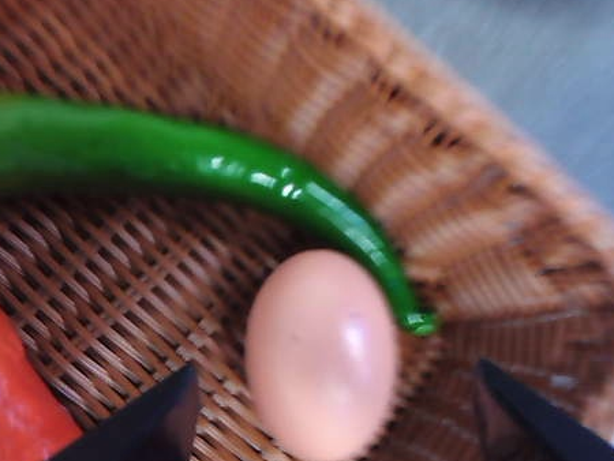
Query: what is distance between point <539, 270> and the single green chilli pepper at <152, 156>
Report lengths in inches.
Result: About 4.7 in
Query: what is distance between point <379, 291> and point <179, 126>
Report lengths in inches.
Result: About 3.0 in
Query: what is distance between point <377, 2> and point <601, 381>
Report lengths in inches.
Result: About 6.2 in
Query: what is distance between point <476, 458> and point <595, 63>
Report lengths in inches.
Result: About 6.5 in
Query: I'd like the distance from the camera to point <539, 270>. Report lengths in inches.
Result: About 7.2 in
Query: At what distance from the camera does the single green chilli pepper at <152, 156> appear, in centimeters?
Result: About 18.1 cm
